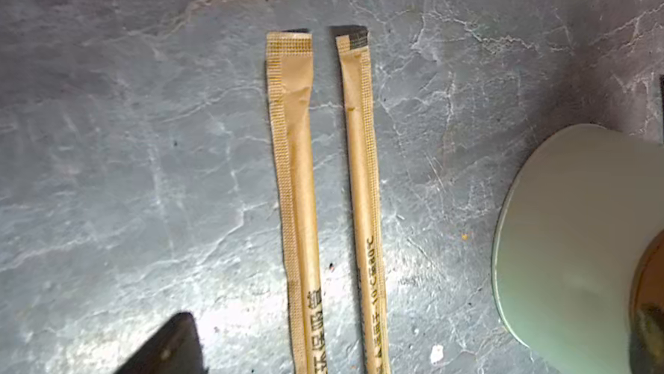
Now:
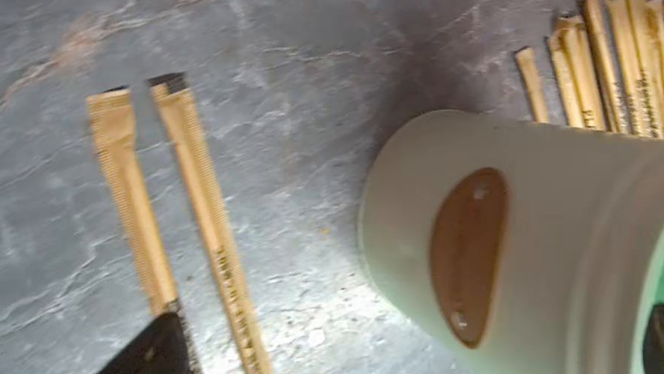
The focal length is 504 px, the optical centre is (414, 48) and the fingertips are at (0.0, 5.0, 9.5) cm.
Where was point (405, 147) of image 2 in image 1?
[561, 160]
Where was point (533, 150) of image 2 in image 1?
out of view
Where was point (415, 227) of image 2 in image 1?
[599, 258]
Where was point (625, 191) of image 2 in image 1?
out of view
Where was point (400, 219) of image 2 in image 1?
[569, 243]
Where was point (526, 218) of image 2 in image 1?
out of view
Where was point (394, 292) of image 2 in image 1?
[542, 323]
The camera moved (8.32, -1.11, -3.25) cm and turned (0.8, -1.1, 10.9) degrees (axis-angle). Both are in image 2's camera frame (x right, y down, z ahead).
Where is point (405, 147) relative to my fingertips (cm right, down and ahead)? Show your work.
Same point in image 1: (561, 160)
Lens distortion: small
Without the rotation = (561, 160) rotated by (-0.8, 1.1, -10.9) degrees = (591, 137)
Disparity in x = 591 - 405 = 186 px
Pixels from centre = 591 - 414 = 177 px
Depth = (focal length * move right - pixels from centre * move ahead) / disparity = (504 * 8.32 - 177 * (-3.25)) / 186 = (4193.28 - (-575.25)) / 186 = 4768.53 / 186 = 25.6 cm
Right of the camera ~ -0.5 cm
Down from the camera ~ 4.7 cm
From the fingertips = (right, down, depth) - fingertips = (-0.5, 4.7, 25.6) - (0.0, 5.0, 9.5) = (-0.5, -0.3, 16.1) cm
Is that point where the fingertips would close? no
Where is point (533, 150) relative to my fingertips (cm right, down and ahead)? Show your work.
Same point in image 1: out of view, so can't triangulate
Depth by eye ~ 19.0 cm
Right of the camera ~ 4.5 cm
Down from the camera ~ 3.6 cm
From the fingertips = (right, down, depth) - fingertips = (4.5, 3.6, 19.0) - (0.0, 5.0, 9.5) = (4.5, -1.4, 9.5) cm
Is that point where the fingertips would close? no
